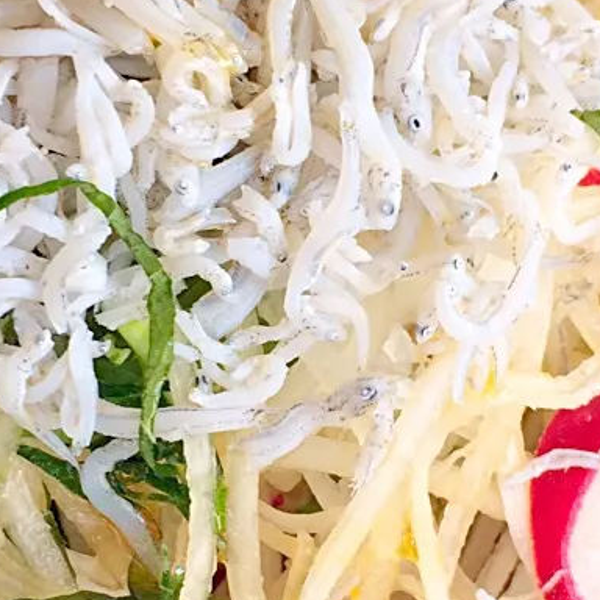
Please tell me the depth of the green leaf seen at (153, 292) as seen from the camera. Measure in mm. About 180 millimetres from the camera.
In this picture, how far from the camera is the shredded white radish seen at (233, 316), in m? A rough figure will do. It's about 0.18 metres away.
